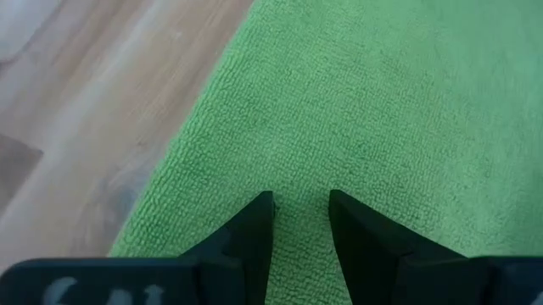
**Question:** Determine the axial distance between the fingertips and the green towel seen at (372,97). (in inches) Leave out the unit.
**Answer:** 1.4

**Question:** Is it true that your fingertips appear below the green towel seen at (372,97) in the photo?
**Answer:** yes

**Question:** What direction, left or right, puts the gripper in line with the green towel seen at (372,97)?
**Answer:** right

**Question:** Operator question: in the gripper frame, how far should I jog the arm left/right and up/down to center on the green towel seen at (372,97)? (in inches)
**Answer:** 1.4 right / 1.5 up

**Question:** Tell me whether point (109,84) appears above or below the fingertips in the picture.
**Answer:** above

